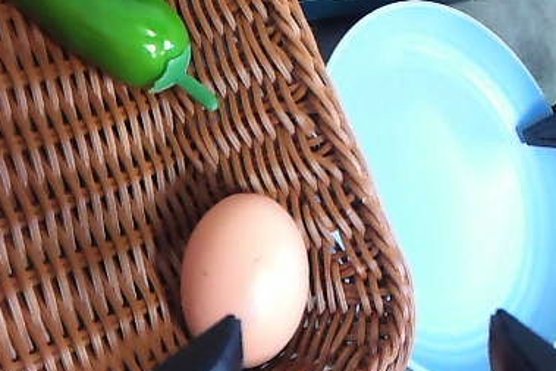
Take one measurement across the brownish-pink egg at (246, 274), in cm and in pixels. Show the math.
True span ≈ 4.7 cm
Edges: (188, 239), (304, 310)
Apparent span = √((304 − 188)² + (310 − 239)²) = 136 px
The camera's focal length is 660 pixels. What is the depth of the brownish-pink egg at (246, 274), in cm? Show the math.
Distance = focal length × true span / apparent span = 660 × 4.7 / 136 = 22.8 cm
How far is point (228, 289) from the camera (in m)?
0.22
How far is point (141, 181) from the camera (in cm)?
24.5
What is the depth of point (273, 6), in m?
0.24
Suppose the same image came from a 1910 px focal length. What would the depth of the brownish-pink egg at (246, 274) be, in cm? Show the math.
Distance = focal length × true span / apparent span = 1910 × 4.7 / 136 = 66.0 cm
